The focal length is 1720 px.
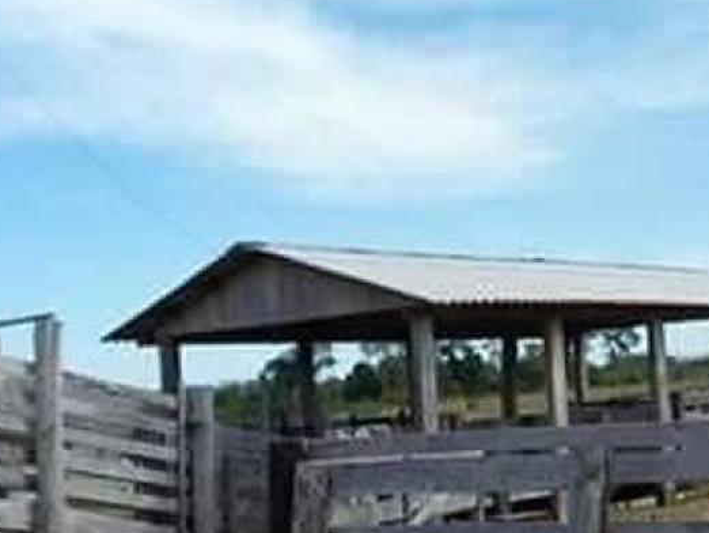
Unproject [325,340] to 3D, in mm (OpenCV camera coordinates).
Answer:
(-392, 999, 23152)

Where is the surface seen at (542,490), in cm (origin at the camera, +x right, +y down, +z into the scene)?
(95, 113, 863)

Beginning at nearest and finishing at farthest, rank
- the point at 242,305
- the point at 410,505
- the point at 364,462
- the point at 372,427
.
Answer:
the point at 364,462 → the point at 410,505 → the point at 242,305 → the point at 372,427

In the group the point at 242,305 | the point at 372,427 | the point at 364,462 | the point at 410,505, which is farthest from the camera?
the point at 372,427

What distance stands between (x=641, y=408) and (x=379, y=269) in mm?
6170

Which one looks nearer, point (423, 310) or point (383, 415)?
point (423, 310)

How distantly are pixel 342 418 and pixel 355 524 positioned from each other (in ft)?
58.0

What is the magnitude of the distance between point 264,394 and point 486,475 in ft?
49.4

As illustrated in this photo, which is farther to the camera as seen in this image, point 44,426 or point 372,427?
point 372,427

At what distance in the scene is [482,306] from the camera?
17.4m

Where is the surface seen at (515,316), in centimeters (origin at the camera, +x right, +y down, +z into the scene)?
(189, 58, 2014)

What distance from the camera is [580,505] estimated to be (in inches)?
323

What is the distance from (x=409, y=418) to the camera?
69.8 feet

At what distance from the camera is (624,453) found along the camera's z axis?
832 cm

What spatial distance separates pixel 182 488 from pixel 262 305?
2571mm

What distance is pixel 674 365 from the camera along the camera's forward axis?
6160 centimetres

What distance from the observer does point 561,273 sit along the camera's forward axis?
23410mm

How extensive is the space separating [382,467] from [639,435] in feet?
5.41

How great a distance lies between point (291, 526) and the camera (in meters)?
9.56

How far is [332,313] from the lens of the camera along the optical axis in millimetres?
18259

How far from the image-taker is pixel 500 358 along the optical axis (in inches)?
1000

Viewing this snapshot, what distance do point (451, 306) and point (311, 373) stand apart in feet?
19.0

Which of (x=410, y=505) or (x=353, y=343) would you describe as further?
(x=353, y=343)
